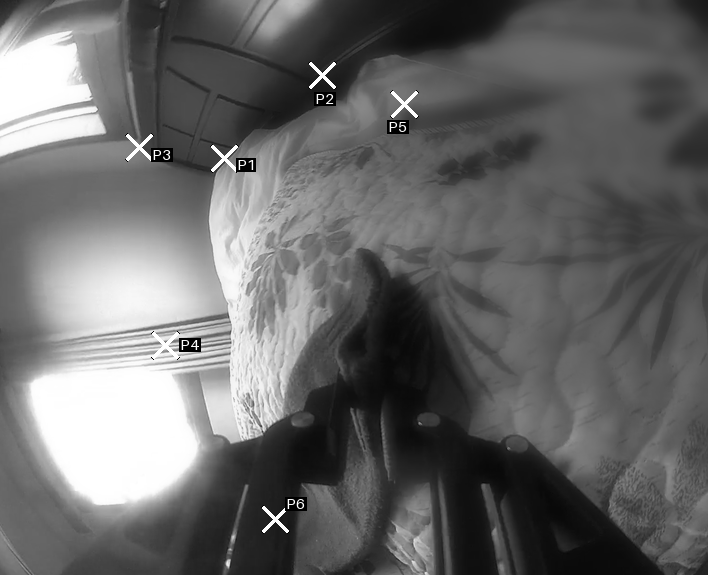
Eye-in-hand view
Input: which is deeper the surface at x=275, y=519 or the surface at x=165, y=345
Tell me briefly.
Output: The surface at x=165, y=345, I'd say.
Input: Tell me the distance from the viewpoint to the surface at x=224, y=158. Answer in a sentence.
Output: I'd estimate 1.002 m.
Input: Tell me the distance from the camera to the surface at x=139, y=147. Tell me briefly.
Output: About 1.062 m from the camera.
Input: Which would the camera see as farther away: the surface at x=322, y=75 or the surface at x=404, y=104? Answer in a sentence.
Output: The surface at x=322, y=75 is farther.
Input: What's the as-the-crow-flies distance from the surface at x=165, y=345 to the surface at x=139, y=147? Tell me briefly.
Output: Just about 1.199 m.
